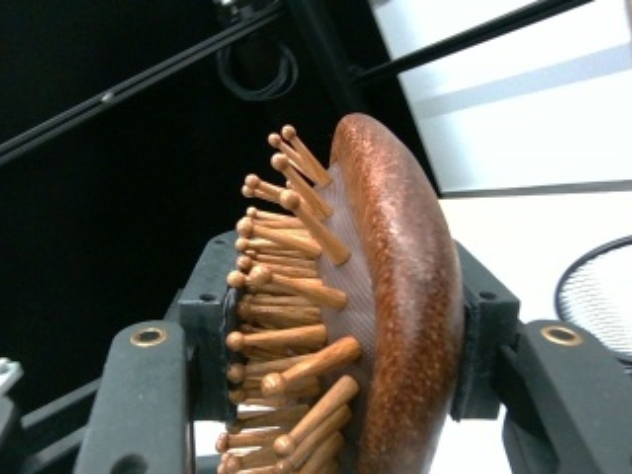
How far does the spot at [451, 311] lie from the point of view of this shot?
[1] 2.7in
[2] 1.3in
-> [1]
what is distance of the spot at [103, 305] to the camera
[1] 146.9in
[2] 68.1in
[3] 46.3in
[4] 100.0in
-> [3]
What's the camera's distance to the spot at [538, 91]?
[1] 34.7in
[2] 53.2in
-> [2]
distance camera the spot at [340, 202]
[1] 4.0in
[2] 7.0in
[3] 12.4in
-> [1]
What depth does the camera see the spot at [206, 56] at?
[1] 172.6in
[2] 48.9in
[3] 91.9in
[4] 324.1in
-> [2]
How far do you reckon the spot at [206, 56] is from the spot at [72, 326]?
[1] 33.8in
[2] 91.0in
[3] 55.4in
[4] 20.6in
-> [1]
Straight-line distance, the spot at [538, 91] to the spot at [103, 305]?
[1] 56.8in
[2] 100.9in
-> [1]
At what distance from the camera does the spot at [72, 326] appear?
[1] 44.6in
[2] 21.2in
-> [1]
